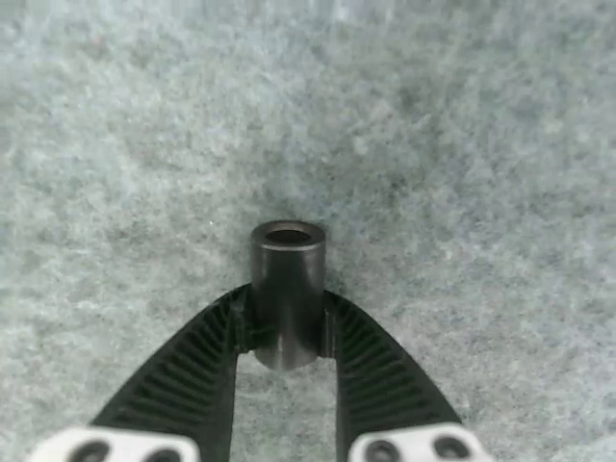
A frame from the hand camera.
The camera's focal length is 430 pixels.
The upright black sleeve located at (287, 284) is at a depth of 4.0 in.
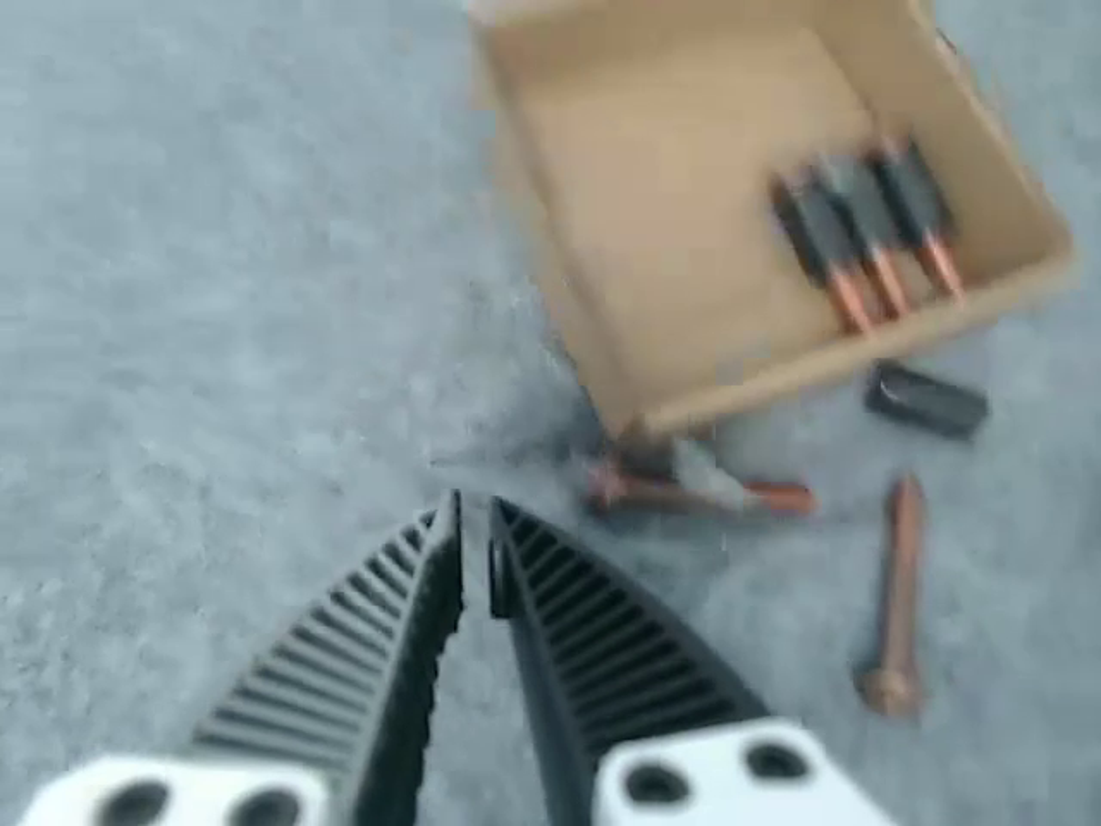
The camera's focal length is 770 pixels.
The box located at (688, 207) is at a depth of 10.8 in.
